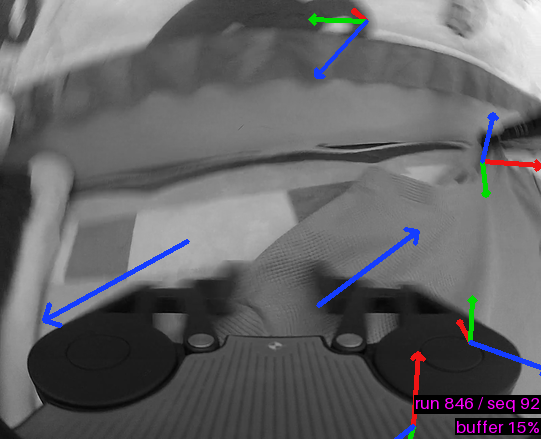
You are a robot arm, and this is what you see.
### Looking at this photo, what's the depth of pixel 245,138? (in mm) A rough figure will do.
219 mm

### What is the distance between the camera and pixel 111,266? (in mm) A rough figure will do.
164 mm

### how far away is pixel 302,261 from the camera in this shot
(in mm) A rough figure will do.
158 mm

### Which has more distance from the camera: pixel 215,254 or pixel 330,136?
pixel 330,136

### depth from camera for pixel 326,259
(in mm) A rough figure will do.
161 mm

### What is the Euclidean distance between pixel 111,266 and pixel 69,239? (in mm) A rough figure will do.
68 mm

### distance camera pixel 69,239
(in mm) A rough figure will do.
177 mm

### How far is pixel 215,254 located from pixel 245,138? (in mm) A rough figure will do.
106 mm

